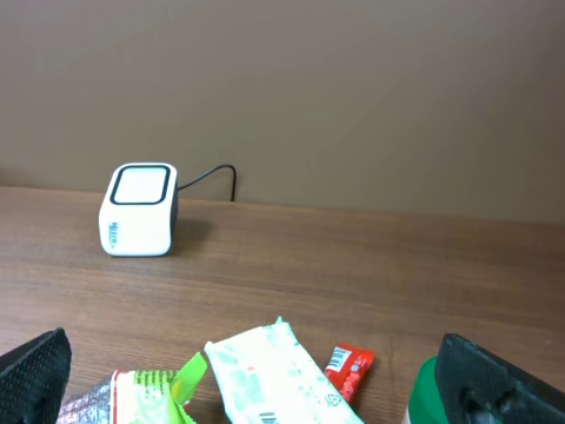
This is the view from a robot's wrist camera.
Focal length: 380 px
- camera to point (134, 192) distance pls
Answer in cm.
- 48.4 centimeters
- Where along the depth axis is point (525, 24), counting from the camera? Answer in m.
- 0.504 meters
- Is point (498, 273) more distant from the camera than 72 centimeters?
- No
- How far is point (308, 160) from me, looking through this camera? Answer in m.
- 0.609 meters
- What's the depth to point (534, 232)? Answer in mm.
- 588 millimeters
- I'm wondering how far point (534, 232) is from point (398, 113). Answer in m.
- 0.268 meters
